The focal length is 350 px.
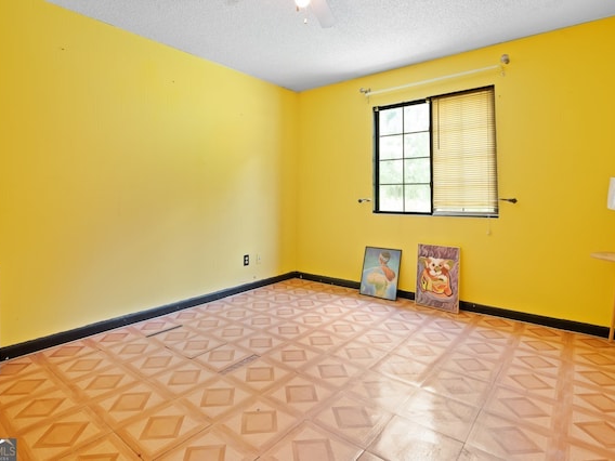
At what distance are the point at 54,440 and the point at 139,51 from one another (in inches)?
119

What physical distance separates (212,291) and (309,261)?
1518 millimetres

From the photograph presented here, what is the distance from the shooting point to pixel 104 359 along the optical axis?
2.45 metres

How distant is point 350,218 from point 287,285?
121 cm

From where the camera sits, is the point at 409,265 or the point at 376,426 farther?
the point at 409,265

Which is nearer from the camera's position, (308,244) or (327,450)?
(327,450)

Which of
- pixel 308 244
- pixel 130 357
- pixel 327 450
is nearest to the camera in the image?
pixel 327 450

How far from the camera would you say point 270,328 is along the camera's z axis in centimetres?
311

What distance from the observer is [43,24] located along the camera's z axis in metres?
2.53

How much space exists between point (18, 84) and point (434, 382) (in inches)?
138

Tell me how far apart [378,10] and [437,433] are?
9.49ft

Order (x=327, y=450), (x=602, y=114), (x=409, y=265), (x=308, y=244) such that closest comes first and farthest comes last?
(x=327, y=450) → (x=602, y=114) → (x=409, y=265) → (x=308, y=244)

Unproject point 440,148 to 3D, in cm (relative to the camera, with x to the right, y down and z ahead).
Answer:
(141, -87, 379)

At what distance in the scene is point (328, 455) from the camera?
5.16 feet

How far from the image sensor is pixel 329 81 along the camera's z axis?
444 centimetres

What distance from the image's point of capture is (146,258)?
3.26 meters

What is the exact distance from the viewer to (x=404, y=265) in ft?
13.3

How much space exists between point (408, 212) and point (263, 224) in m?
1.78

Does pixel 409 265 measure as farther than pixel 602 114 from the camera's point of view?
Yes

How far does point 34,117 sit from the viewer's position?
252 centimetres

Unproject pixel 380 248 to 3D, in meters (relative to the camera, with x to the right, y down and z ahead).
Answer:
(0.88, 0.22, 4.26)

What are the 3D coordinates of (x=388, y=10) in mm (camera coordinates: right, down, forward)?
(624, -1713, 2747)

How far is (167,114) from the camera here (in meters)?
3.36
